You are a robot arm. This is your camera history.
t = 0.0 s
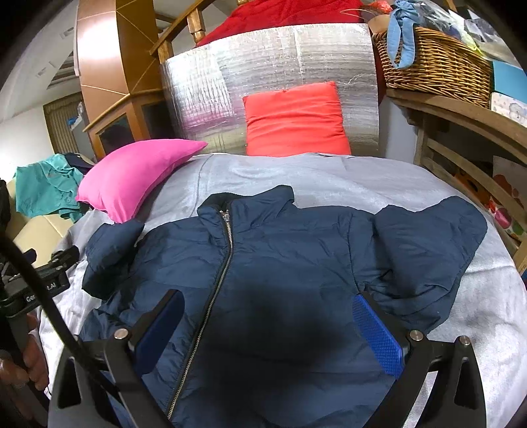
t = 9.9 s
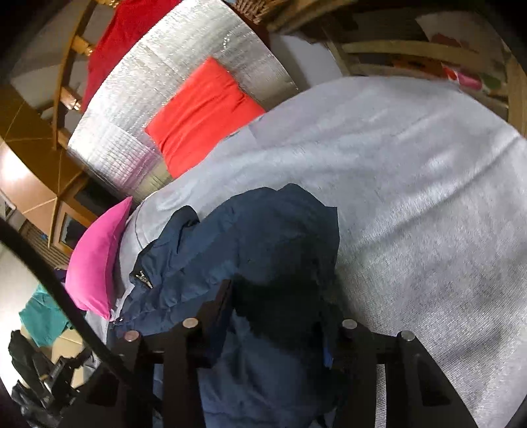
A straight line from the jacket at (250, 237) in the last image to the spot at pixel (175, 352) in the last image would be 5 in long.
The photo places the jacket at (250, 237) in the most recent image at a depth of 7 in.
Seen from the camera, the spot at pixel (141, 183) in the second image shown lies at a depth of 33 in.
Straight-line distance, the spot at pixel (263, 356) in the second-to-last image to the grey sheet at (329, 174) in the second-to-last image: 16 in.
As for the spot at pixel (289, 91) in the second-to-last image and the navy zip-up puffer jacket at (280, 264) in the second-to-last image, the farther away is the spot at pixel (289, 91) in the second-to-last image.
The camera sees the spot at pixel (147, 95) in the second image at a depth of 23 in.
